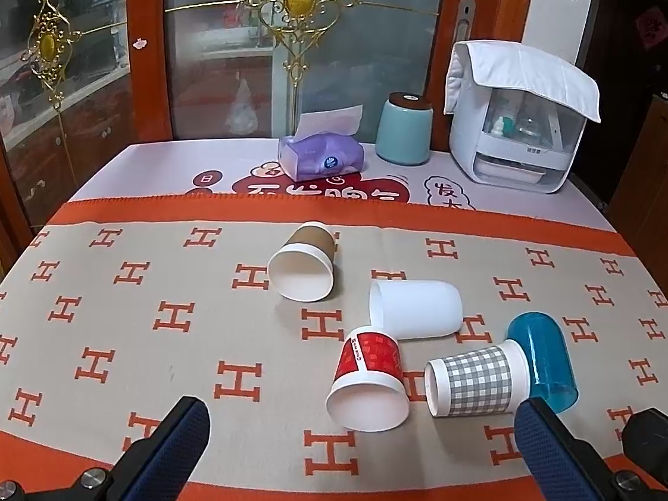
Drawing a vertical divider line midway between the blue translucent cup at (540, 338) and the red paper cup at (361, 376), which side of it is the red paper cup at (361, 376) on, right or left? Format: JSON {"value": "left"}
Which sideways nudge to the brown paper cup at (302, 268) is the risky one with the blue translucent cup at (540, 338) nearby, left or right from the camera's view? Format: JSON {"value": "right"}
